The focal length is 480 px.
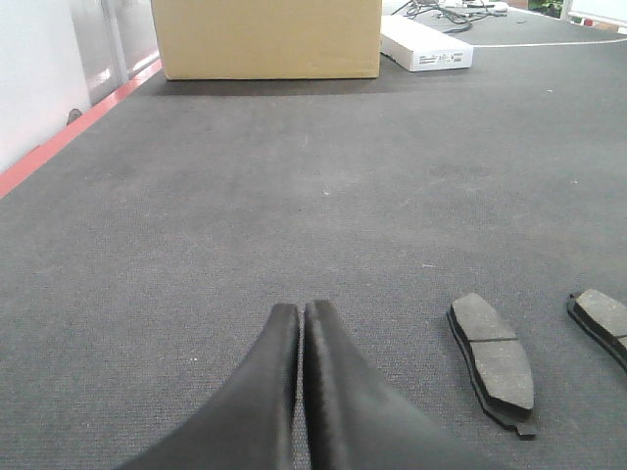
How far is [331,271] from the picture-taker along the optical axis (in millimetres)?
414

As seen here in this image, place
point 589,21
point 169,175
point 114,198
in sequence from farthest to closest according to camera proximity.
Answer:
point 589,21
point 169,175
point 114,198

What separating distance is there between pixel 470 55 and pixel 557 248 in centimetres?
76.5

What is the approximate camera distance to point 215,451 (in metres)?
0.06

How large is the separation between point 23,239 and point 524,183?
21.15 inches

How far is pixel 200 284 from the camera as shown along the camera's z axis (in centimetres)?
40.4

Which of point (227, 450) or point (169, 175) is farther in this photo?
point (169, 175)

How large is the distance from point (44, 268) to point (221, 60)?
703mm

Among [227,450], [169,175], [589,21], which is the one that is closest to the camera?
[227,450]

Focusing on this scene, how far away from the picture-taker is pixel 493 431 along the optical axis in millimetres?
277

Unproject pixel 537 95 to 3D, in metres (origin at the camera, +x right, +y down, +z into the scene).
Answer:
(0.419, -0.215, 0.880)

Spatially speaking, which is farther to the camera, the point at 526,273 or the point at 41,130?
the point at 41,130

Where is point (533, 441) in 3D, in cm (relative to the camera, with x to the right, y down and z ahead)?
(12.7, 12.6, 27.2)

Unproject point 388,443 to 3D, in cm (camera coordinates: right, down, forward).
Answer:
(1.1, 3.1, 6.7)

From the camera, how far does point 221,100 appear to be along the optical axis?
3.023 ft

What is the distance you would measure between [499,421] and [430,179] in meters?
0.34

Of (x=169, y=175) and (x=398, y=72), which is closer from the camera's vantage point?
(x=169, y=175)

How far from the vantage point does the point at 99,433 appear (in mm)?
284

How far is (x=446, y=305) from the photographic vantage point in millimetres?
373

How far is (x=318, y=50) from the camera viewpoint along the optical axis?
100.7cm

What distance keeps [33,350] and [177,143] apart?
0.42 meters

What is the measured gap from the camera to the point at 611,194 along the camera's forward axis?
52.6 cm
